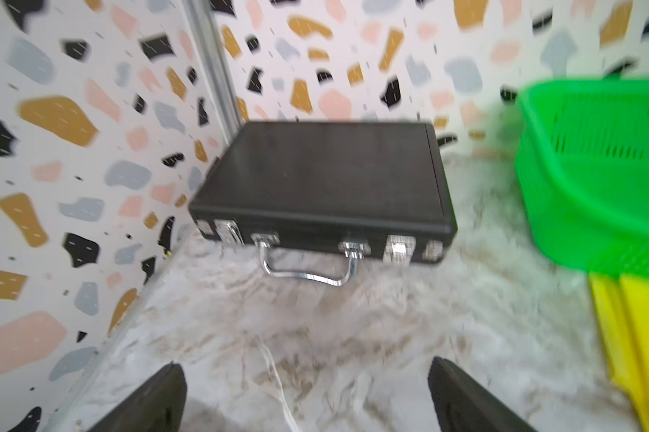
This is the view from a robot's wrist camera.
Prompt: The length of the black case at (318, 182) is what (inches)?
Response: 11.2 inches or so.

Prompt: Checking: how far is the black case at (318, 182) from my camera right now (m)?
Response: That's 0.300 metres.

